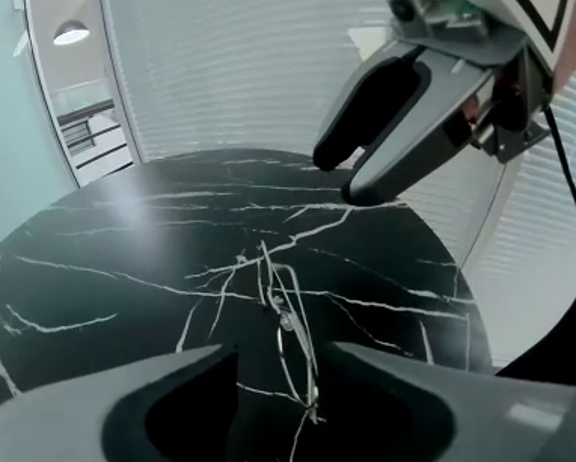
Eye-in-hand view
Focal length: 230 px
Question: Check: the surface at x=245, y=41 nearer than 200 mm to camera?
Answer: No.

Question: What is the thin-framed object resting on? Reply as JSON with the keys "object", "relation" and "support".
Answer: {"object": "glasses", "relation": "on", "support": "black marble table"}

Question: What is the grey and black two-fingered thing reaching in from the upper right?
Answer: A robot gripper

Question: Give me the range from the camera to the surface at x=269, y=329. A rough figure will do.
Answer: ~160 mm.

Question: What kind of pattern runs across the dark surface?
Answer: White marble-like veins

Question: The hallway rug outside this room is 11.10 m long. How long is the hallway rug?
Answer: 11.10 m

